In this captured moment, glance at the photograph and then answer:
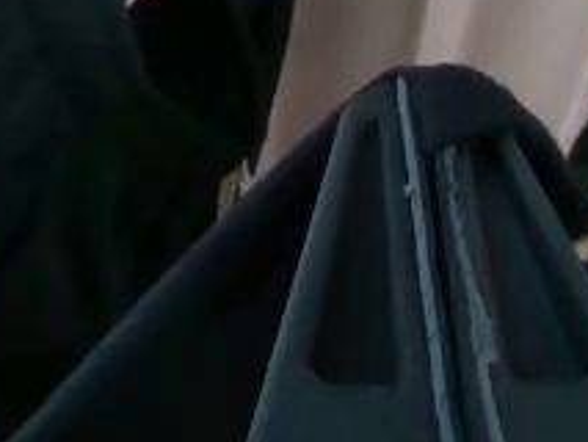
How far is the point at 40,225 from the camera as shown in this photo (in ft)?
1.18

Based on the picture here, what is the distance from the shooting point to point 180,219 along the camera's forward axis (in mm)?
429

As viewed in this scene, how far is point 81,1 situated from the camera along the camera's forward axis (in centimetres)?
34.8

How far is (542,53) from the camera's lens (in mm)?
913

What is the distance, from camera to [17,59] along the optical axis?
1.132 ft

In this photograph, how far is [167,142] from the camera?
0.39m

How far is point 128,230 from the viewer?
0.41 metres

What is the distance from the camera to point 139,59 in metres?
0.36

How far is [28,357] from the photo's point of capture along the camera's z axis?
378 mm
